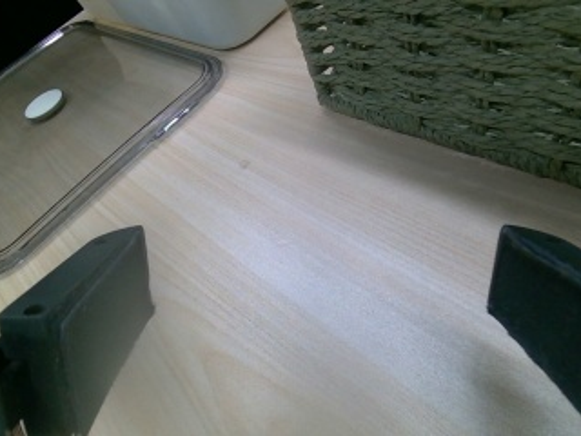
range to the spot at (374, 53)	0.160m.
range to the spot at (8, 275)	0.220m.
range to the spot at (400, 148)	0.180m.
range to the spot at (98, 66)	0.351m.
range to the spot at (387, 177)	0.173m.
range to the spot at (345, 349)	0.136m.
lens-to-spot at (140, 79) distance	0.307m.
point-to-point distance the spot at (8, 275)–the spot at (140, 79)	0.172m.
